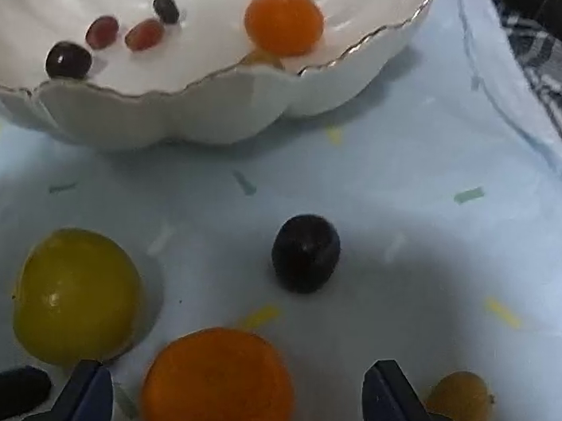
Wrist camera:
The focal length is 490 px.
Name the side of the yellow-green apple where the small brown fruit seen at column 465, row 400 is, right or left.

Right

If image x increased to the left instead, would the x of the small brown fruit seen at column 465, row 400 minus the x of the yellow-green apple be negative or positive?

Negative

